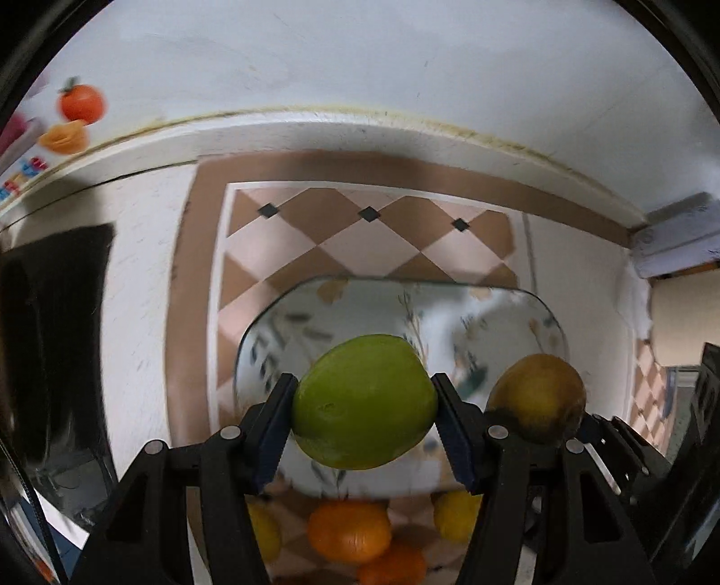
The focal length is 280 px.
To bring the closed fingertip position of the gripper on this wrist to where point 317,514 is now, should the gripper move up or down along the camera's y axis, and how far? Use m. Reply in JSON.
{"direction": "down", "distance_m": 0.117}

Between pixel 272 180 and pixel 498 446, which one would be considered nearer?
pixel 498 446

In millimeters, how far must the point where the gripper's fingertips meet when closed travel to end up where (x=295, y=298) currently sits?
75

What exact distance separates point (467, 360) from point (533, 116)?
21.5cm

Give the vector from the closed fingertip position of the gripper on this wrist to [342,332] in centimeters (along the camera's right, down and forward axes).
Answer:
(-1.3, -1.5, 6.4)

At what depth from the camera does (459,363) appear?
20.5cm

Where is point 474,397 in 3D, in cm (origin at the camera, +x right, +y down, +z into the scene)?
(9.2, 7.5, 20.2)

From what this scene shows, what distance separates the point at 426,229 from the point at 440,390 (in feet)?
0.528

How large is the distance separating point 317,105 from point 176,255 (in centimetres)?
16.8

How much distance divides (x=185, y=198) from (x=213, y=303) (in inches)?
4.14

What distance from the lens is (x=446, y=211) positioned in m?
0.227

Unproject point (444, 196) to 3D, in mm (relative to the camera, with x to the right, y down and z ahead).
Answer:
(76, -99, 229)

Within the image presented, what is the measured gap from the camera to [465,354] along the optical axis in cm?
20.6

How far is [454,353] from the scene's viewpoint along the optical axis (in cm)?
20.5

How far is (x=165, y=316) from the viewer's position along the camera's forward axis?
0.185m

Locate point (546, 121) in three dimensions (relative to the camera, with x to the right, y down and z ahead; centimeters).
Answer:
(15.8, -15.7, 15.5)

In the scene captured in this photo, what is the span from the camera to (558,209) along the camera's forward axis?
251 mm

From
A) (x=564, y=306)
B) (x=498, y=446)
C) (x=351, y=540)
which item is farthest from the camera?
(x=564, y=306)

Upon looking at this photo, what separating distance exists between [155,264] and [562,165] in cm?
41.0

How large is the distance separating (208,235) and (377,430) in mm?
200

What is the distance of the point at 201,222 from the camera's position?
19.7 cm

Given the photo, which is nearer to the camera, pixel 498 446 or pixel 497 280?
pixel 498 446

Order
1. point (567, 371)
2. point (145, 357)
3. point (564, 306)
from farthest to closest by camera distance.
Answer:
point (564, 306) > point (145, 357) > point (567, 371)

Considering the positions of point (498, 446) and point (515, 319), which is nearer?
point (498, 446)

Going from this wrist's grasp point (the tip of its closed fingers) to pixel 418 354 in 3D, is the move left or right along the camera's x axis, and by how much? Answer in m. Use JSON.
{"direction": "right", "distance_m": 0.043}

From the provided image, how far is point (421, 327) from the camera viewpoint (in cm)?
20.3

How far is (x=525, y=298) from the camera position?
0.654 ft
